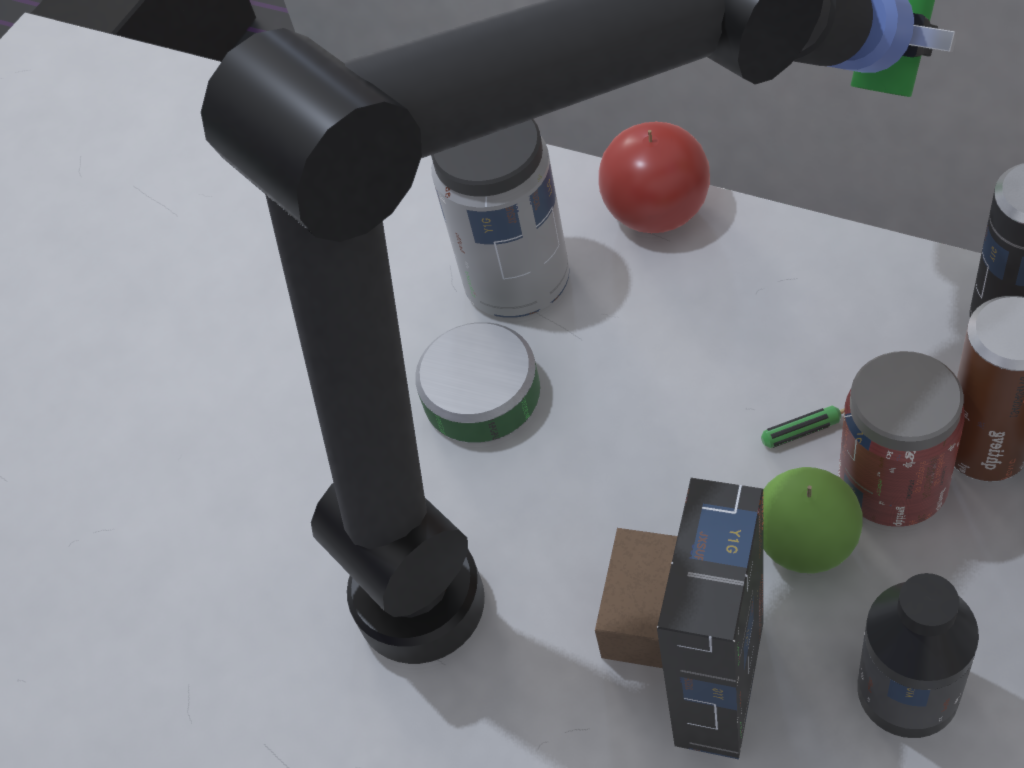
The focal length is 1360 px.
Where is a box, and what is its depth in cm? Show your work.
Pixel: (634, 597)
Opposite edges: (627, 662), (641, 531)
Apparent size = sqrt((641 - 627)^2 + (662 - 531)^2) = 132 px
Real size ≈ 8.0 cm
Distance from the camera = focal length * real size / apparent size = 1360 * 8.0 / 132 = 82.4 cm
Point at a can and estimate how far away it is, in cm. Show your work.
Pixel: (478, 382)
Opposite edges: (420, 399), (536, 366)
Apparent size = sqrt((536 - 420)^2 + (399 - 366)^2) = 121 px
Real size ≈ 8.3 cm
Distance from the camera = focal length * real size / apparent size = 1360 * 8.3 / 121 = 93.3 cm
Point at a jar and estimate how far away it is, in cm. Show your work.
Pixel: (504, 220)
Opposite edges: (450, 240), (558, 208)
Apparent size = sqrt((558 - 450)^2 + (240 - 208)^2) = 113 px
Real size ≈ 7.9 cm
Distance from the camera = focal length * real size / apparent size = 1360 * 7.9 / 113 = 95.1 cm
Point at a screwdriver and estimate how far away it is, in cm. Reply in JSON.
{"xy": [801, 426], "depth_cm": 90.6}
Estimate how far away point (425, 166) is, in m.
1.112
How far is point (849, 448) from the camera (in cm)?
82.9
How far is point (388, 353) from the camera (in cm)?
66.3
